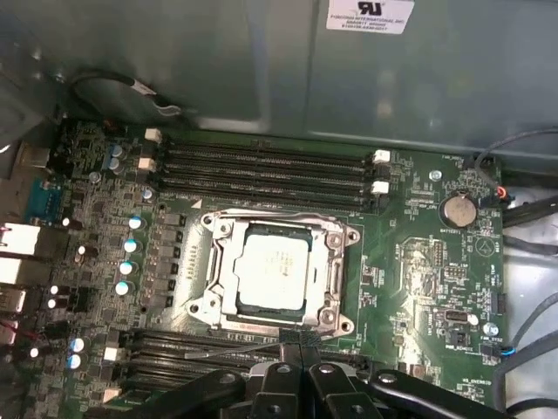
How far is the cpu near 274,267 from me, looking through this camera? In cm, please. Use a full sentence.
The distance from the camera to the cpu near 274,267 is 21.5 cm.
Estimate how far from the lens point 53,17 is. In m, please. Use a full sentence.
Point 53,17 appears at a camera distance of 0.154 m.
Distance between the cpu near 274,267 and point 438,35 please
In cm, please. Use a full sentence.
The cpu near 274,267 and point 438,35 sit about 14.7 cm from each other.
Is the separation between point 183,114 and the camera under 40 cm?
yes
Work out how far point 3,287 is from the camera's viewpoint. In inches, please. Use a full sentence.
The camera sees point 3,287 at a depth of 8.2 in.
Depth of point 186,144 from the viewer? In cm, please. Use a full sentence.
The camera sees point 186,144 at a depth of 23.9 cm.
